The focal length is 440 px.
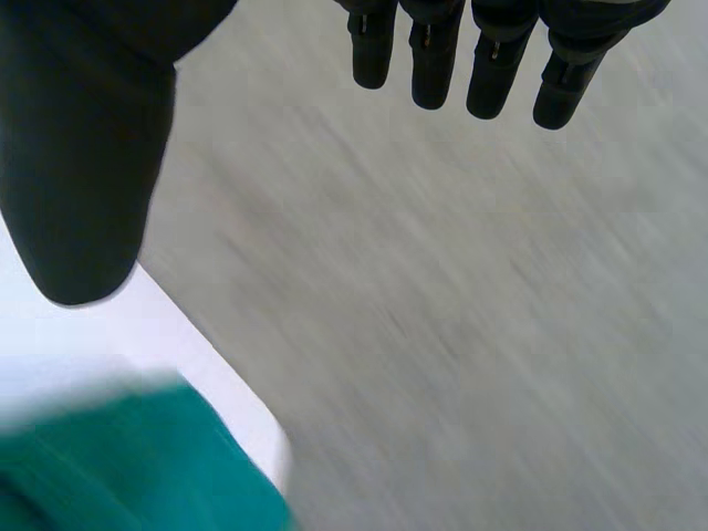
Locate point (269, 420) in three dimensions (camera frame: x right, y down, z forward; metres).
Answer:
(-0.106, 0.209, 0.571)

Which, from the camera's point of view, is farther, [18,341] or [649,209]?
[649,209]

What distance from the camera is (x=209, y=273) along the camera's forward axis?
0.571 meters

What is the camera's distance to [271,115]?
55.1cm

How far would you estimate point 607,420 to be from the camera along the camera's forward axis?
0.626 meters

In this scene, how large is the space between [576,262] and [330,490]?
0.470 m

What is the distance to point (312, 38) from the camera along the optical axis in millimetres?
542

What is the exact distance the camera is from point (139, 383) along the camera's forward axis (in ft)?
1.263

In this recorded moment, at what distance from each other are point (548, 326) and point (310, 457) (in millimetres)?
379

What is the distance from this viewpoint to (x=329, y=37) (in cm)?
54.3

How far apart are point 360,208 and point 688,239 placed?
46.1 centimetres

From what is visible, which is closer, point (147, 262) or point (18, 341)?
point (18, 341)

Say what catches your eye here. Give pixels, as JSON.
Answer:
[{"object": "green cloth", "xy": [123, 466]}]

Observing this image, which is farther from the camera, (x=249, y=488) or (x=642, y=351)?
(x=642, y=351)

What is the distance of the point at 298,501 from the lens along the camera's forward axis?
61.6cm

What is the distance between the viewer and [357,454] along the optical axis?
0.612 metres

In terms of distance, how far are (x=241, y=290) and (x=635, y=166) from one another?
0.555m

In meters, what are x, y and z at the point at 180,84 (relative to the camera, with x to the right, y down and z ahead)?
(-0.211, -0.221, 0.541)
